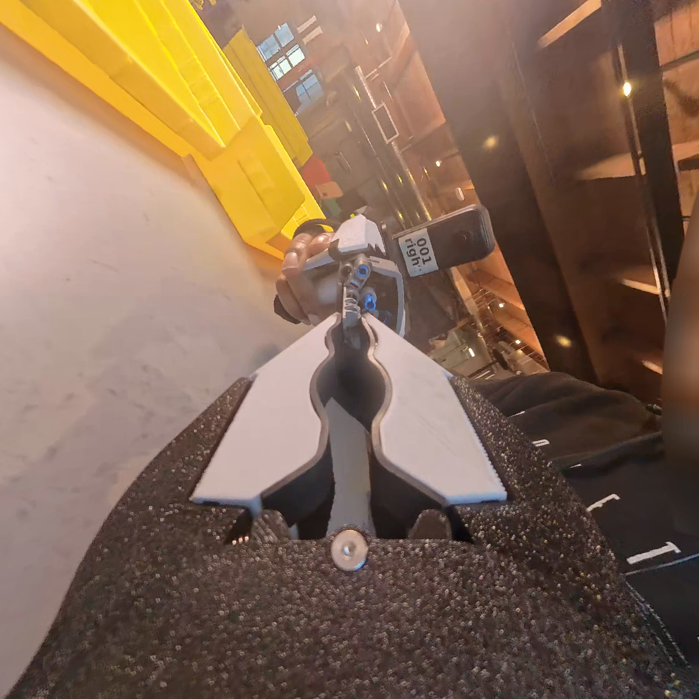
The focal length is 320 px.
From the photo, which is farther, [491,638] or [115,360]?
[115,360]

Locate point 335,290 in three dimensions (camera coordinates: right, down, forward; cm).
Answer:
(-1.1, -4.8, 26.1)

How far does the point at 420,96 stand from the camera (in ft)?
14.950

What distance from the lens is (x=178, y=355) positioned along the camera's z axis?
196mm

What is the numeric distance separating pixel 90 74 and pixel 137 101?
0.104ft

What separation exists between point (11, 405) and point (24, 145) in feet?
0.522

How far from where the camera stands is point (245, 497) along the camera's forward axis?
0.064 metres

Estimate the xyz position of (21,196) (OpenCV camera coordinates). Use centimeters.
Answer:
(-15.8, -7.4, 15.8)

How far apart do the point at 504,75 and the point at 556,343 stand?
3.416m

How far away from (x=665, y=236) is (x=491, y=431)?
12.501ft

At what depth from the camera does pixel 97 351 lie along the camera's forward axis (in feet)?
0.489

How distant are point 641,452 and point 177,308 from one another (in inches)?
15.31

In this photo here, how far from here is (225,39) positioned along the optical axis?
2.656 ft

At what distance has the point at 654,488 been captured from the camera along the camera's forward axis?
0.781 feet

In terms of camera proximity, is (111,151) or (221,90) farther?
(221,90)

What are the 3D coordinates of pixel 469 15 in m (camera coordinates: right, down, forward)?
(1.159, -3.189, 2.998)

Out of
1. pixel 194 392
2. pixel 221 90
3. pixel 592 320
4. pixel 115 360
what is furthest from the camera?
pixel 592 320

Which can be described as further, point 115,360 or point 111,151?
point 111,151

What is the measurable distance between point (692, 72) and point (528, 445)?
12.168 feet

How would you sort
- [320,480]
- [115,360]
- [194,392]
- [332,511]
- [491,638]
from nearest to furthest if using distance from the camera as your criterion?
[491,638], [320,480], [115,360], [194,392], [332,511]

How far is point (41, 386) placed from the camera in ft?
0.397

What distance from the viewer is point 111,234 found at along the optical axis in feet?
0.661

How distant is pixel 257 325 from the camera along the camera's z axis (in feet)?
1.061
